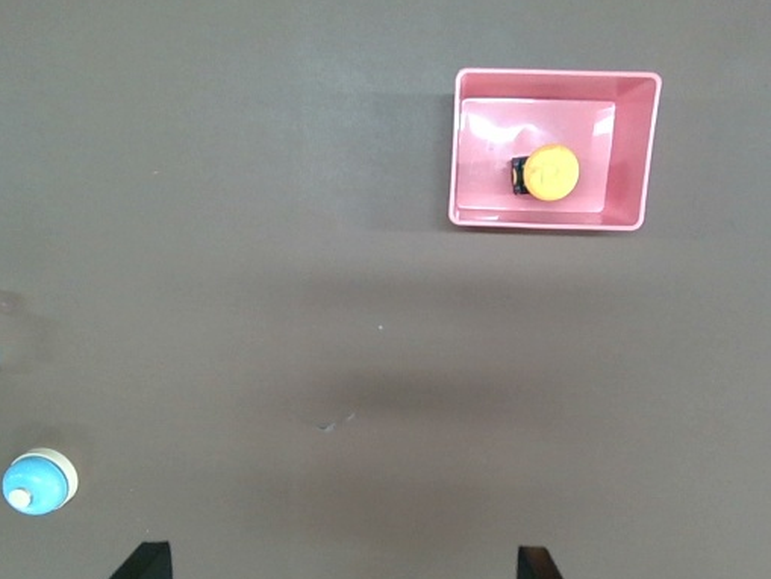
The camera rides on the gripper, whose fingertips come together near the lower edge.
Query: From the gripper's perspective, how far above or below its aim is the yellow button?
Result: up 155 mm
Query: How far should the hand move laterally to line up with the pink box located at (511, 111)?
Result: right 115 mm
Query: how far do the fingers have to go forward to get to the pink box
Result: 344 mm
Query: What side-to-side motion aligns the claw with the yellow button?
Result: right 129 mm
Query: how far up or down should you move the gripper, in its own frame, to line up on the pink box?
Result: up 216 mm
